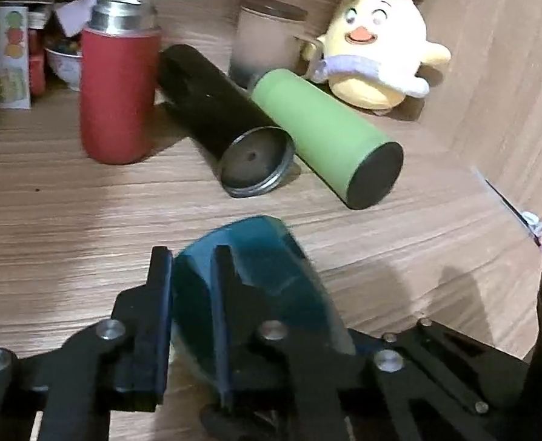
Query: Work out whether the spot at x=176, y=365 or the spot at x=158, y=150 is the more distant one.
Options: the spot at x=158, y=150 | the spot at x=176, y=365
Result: the spot at x=158, y=150
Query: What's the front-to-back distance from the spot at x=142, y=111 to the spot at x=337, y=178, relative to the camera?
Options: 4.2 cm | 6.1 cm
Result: 4.2 cm
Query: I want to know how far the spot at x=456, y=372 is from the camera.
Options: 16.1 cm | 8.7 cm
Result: 16.1 cm
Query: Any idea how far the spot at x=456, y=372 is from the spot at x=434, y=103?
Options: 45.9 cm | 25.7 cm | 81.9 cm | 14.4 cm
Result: 45.9 cm
